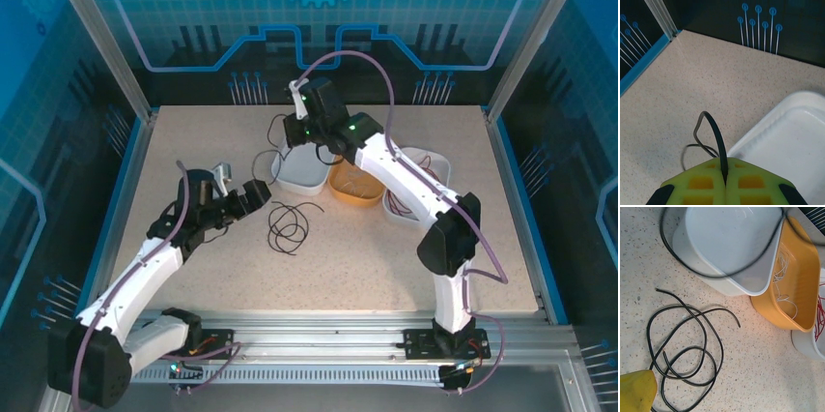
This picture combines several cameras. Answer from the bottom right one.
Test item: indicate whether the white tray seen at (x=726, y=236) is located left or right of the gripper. left
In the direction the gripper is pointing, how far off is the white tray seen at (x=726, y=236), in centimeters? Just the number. 30
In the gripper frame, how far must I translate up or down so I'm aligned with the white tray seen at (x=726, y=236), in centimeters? 4 up
